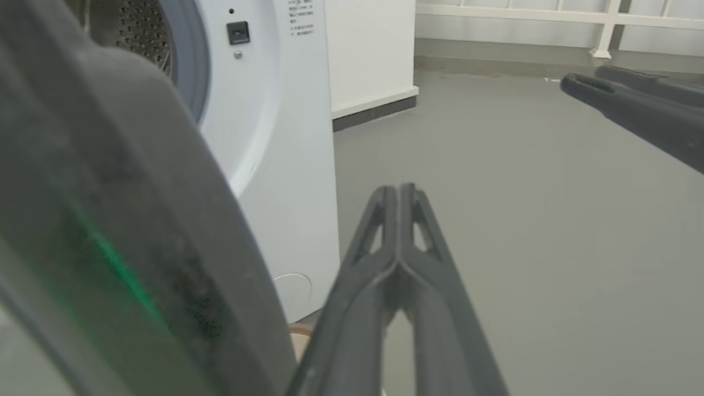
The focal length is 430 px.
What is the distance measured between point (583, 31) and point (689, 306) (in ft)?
4.197

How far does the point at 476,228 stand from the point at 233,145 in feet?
1.891

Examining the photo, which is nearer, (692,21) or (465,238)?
(465,238)

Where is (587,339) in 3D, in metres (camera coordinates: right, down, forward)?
(0.382, 0.232, 0.670)

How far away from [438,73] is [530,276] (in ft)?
3.484

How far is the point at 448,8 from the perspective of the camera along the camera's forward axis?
66.83 inches

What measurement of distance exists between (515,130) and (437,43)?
748 mm

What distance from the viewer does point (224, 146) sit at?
1.654ft

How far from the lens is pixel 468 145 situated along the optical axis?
1181mm

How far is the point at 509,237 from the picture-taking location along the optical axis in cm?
87.6

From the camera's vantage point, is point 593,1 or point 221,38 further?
point 593,1

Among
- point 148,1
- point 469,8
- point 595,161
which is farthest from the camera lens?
point 469,8

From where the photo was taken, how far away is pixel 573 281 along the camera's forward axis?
2.512ft

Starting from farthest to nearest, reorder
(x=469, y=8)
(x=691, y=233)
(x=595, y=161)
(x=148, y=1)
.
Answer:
(x=469, y=8)
(x=595, y=161)
(x=691, y=233)
(x=148, y=1)

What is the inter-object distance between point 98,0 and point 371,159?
0.786 metres

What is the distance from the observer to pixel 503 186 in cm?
102.1

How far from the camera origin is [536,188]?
3.306ft

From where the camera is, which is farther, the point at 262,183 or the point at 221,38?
the point at 262,183

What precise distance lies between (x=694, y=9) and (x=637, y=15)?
0.202 metres

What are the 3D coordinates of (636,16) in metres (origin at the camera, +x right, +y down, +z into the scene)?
(1.076, -0.691, 1.458)

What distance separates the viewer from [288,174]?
21.84 inches

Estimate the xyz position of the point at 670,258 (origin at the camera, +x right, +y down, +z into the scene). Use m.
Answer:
(0.637, 0.124, 0.791)

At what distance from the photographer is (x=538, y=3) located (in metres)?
1.569
